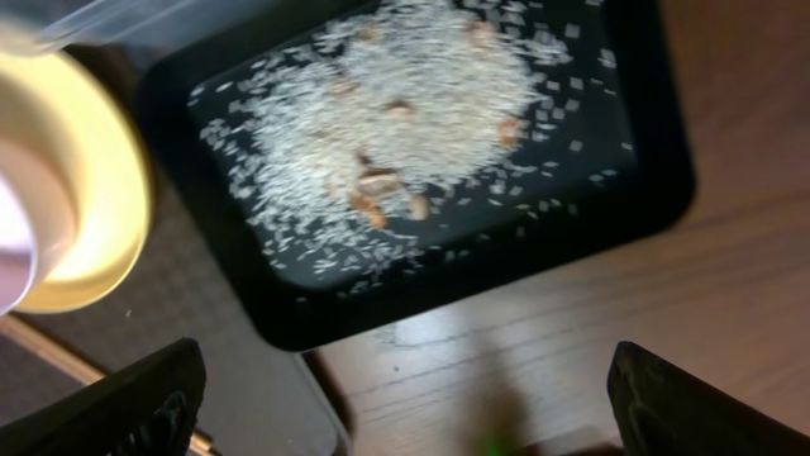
[INFO] end effector approach offset of the white bowl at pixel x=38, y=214: 14.9 centimetres.
[INFO] side shift to align with the white bowl: Left: 21.6 centimetres.
